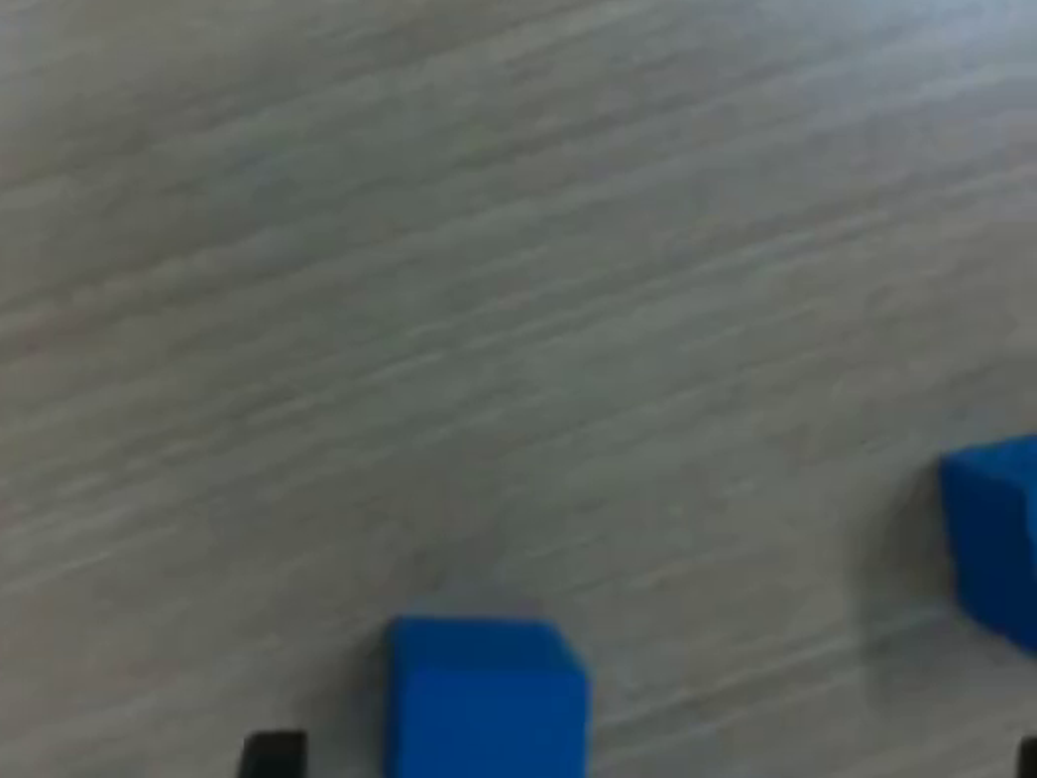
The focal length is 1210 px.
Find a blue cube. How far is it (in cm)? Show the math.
Position in the image: (990, 479)
Endpoints: (988, 445), (988, 626)
Span in the image = 626 - 445 = 181 px
Actual span ≈ 2.7 cm
Depth = focal length * actual span / span in the image = 1210 * 2.7 / 181 = 18.0 cm
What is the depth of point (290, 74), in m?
0.180
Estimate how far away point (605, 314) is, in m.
0.186
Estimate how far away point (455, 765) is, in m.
0.160
